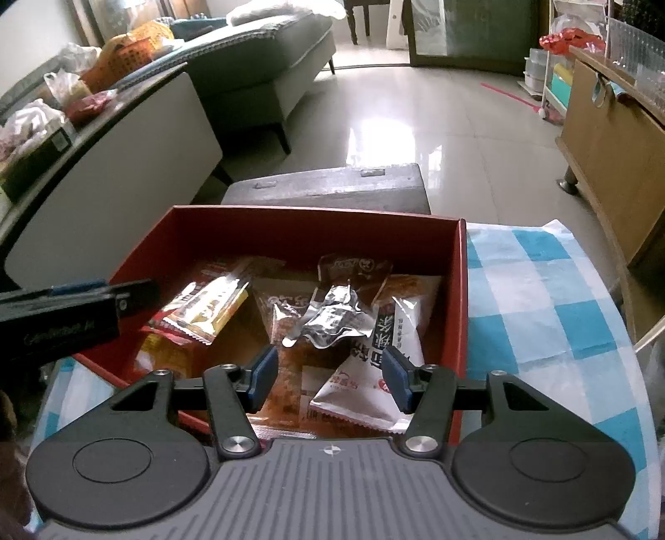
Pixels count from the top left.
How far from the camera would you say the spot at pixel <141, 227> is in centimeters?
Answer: Approximately 51.7 centimetres
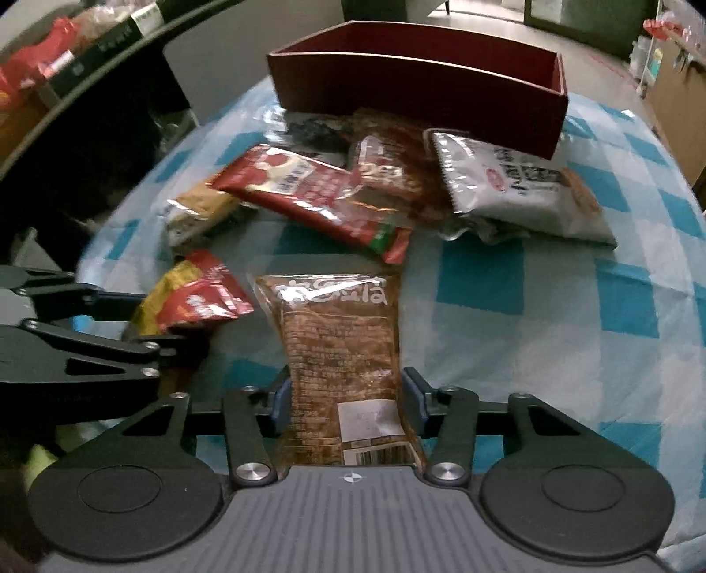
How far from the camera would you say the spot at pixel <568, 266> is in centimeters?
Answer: Approximately 18.0 centimetres
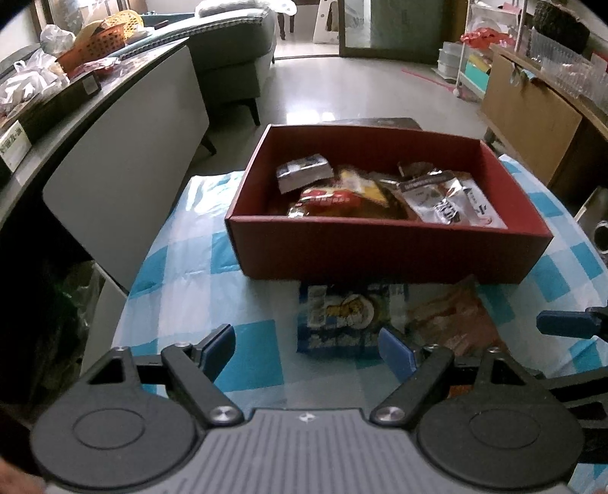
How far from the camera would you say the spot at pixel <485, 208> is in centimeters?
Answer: Approximately 26.1 centimetres
